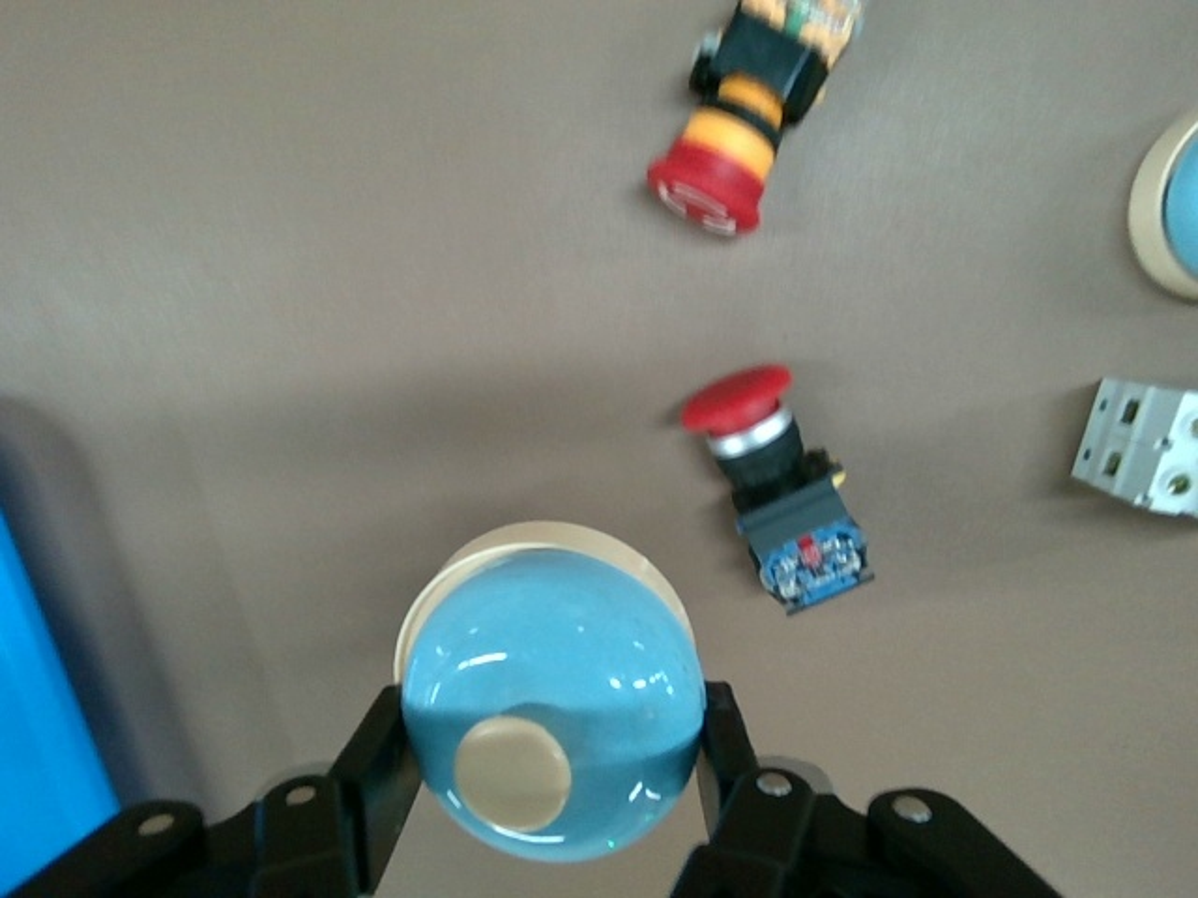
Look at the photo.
Prompt: Which way should the white breaker slide to reach the nearer side edge of the photo, right or left?
Response: Right.

Prompt: If you're looking at the red push button @ (775, 489) in the image and want to look at the blue bell next, which way do you shift your gaze, right or left?
Response: Left.

Prompt: Cropping steadily from the right border, which object starts losing pixels first: the red-and-orange button @ (749, 111) or the white breaker?
Response: The white breaker.

Prompt: To tow the blue bell farther from the red push button @ (775, 489), which way should the robot drag it, right or left?
Response: Left.

Prompt: Adding atmospheric haze in post, where far objects fade toward gray, which of the white breaker or the blue bell would fade more toward gray?
Response: The white breaker.

Prompt: Scanning the photo from top to bottom, which of the red-and-orange button @ (749, 111) or the blue bell would you reach last?
Response: The blue bell.

